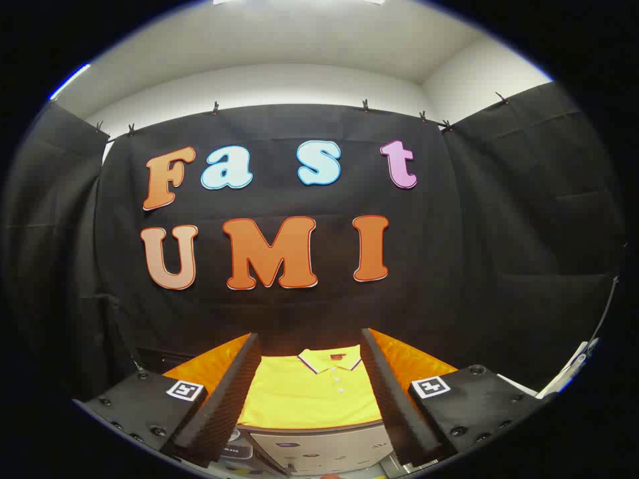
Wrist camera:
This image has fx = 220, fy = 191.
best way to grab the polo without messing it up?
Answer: Pinch an edge gently, keep it flat
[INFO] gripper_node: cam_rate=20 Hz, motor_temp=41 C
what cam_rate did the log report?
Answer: The log reports a cam_rate of 20 Hz.
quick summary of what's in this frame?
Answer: A fisheye view of a two-finger gripper facing a yellow collared shirt laid out flat, with black curtains behind it carrying colorful letters that spell "Fast UMI".
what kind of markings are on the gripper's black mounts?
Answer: Each one has a square black-and-white fiducial-style tag.
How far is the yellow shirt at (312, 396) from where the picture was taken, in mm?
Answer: 377 mm
